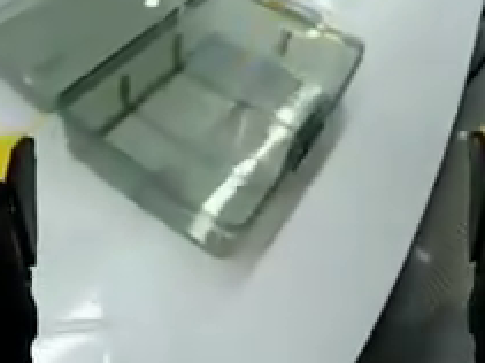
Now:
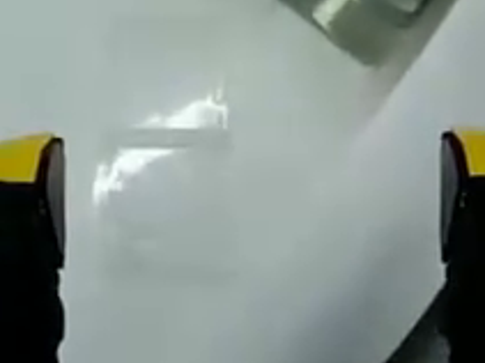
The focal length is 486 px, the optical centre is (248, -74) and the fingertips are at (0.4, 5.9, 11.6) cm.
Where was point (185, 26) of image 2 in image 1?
[60, 235]
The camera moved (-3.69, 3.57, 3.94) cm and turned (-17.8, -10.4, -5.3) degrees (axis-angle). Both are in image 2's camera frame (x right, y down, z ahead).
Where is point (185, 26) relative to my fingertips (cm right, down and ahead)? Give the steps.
In image 1: (60, 235)
Lens distortion: too large to triangulate
Depth ≈ 20.5 cm
Right of the camera = (x − centre x) × depth / focal length = (185 − 248) × 20.5 / 486 = -2.7 cm
Down from the camera = (y − centre y) × depth / focal length = (26 − (-74)) × 20.5 / 486 = 4.2 cm
From the fingertips = (right, down, depth) − fingertips = (-2.7, 4.2, 20.5) − (0.4, 5.9, 11.6) = (-3.1, -1.7, 8.9) cm
Between the fingers? no
